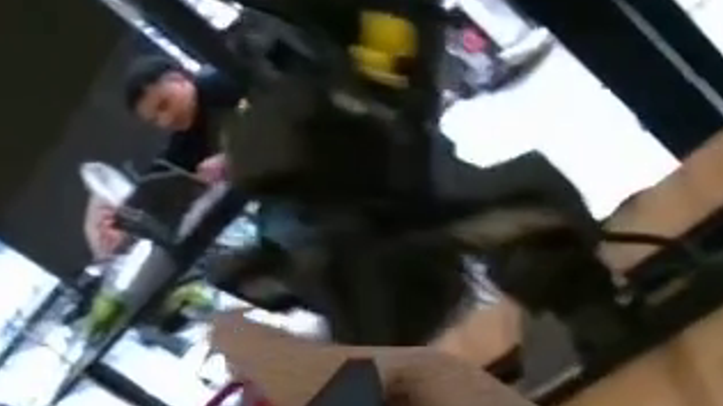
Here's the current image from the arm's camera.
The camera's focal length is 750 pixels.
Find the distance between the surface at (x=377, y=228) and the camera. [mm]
318 mm.
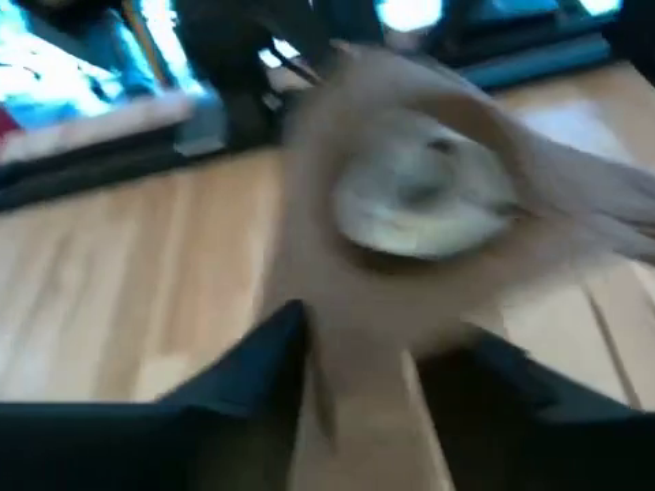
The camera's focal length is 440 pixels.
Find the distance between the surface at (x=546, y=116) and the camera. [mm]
394 mm.
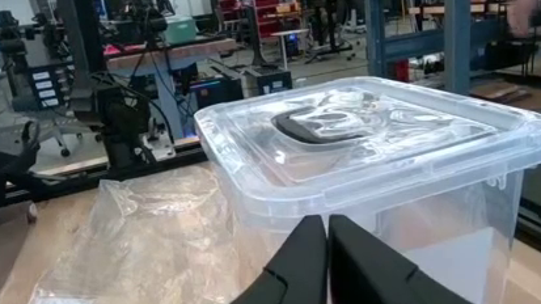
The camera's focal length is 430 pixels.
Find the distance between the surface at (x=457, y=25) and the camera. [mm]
1500 mm.
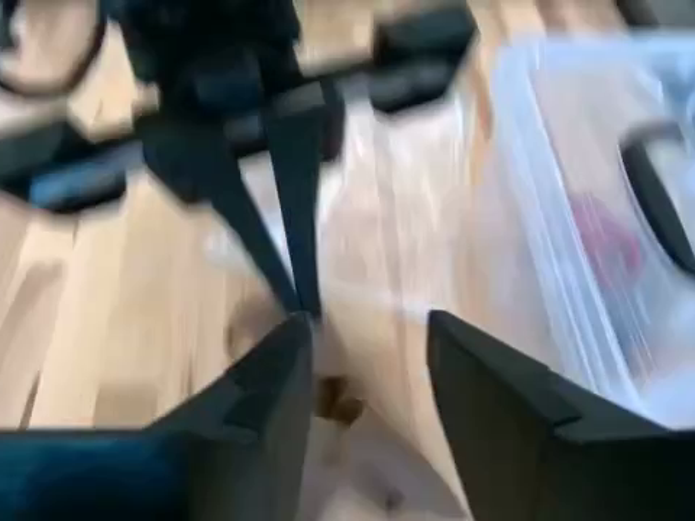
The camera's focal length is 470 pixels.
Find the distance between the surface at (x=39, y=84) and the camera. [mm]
472 mm.
